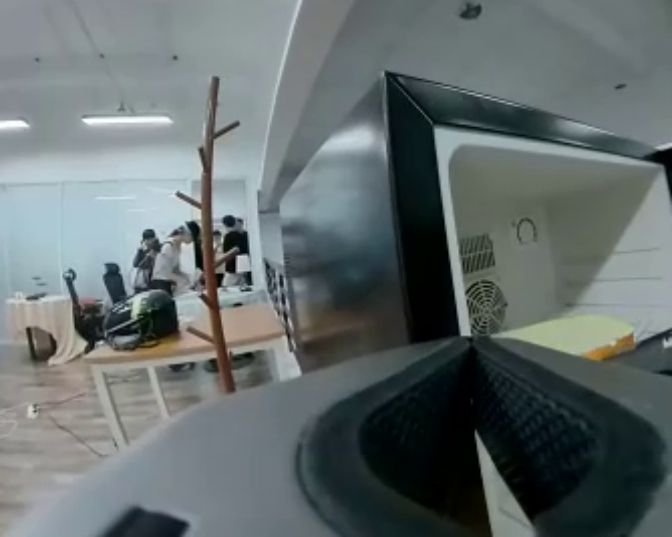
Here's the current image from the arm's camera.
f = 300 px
Query: At what distance from the camera does the spot at [606, 234] appear in cm? No need to be exact.
Result: 30 cm
Query: How far away from the viewer does the spot at [439, 222] sit in cm? No need to be exact.
Result: 12 cm
Query: What's the depth of the spot at [654, 177] in this frame in cm? No need to be exact.
Result: 22 cm
Query: I want to know how far the spot at [214, 286] is from the camera. I need it in cm. No need to be exact.
Result: 90 cm
Query: How far away does the spot at [310, 31] sit from the point where this was shot in cm? No need to be exact.
Result: 115 cm
